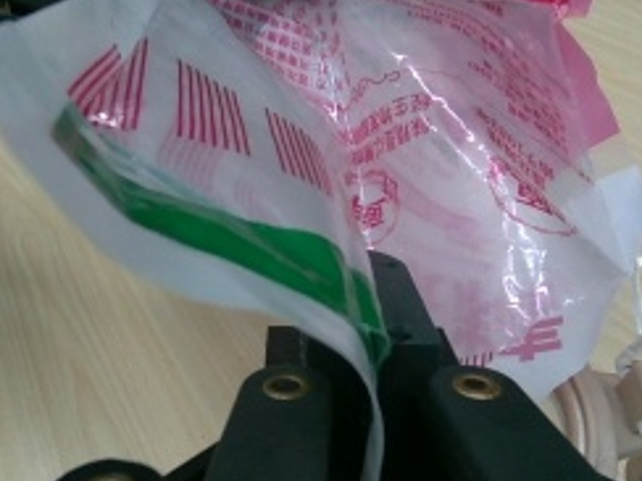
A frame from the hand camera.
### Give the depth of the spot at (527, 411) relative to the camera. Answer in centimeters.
6.8 cm

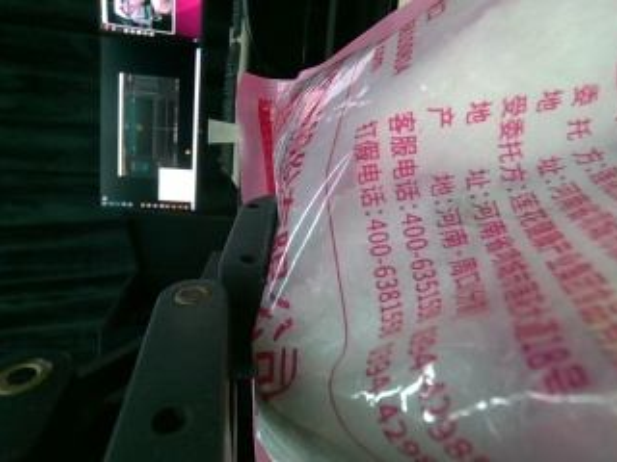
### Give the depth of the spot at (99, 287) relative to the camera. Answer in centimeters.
247.2 cm

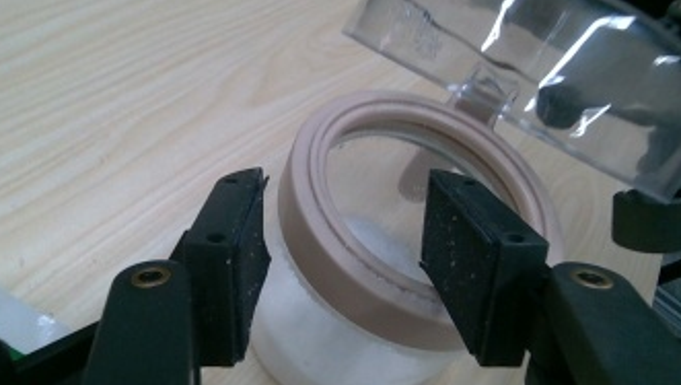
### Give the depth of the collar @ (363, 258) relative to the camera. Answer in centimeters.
11.0 cm

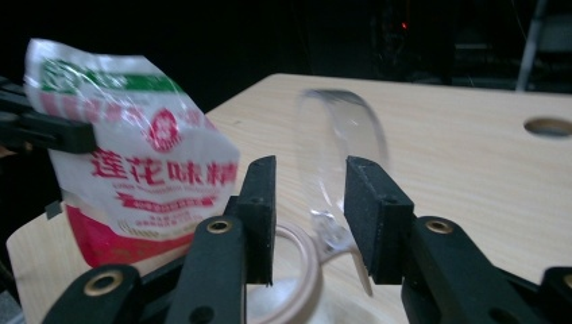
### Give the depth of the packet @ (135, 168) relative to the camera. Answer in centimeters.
20.1 cm

